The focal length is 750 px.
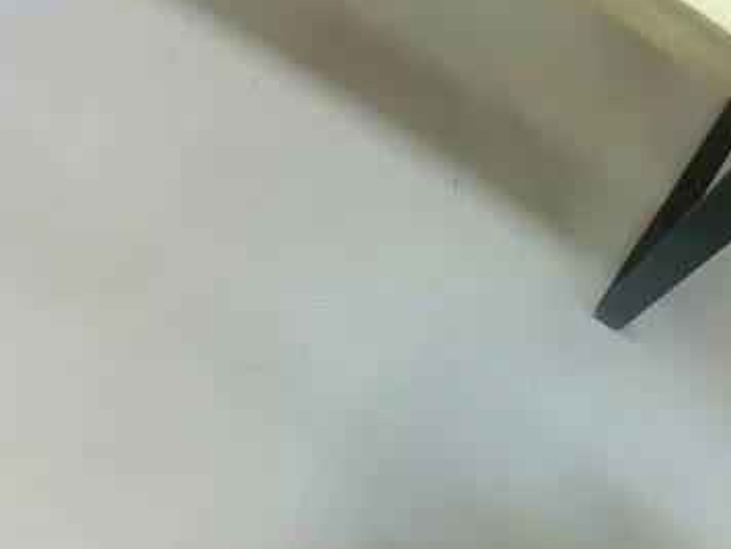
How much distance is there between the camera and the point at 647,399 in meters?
0.23

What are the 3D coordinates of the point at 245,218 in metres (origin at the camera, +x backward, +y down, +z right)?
(-0.264, -0.020, -0.043)

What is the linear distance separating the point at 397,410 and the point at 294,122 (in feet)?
0.36

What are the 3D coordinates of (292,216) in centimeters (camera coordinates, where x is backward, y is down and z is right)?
(-26.2, -2.0, -2.6)

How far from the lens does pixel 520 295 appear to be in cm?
24.7

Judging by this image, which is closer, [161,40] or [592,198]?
[592,198]

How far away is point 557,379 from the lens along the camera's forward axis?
24.0cm

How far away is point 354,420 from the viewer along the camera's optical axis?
0.24 metres

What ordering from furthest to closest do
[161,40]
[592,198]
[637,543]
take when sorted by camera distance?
[161,40], [592,198], [637,543]

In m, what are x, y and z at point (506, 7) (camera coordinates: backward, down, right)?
(-0.275, -0.105, 0.052)

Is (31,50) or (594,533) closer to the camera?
(594,533)

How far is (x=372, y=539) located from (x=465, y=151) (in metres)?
0.14

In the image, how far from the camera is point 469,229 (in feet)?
0.83

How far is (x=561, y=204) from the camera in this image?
0.25m

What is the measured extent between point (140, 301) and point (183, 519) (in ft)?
0.26

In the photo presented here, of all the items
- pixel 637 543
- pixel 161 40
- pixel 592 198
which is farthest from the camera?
pixel 161 40

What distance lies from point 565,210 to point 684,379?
0.07 metres

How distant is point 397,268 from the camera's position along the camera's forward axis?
10.00 inches

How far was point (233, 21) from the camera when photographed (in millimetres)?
284

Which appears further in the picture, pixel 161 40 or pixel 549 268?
pixel 161 40

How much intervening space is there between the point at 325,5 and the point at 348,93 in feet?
0.14

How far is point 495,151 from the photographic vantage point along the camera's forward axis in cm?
26.1

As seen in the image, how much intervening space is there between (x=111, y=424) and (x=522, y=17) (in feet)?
0.70
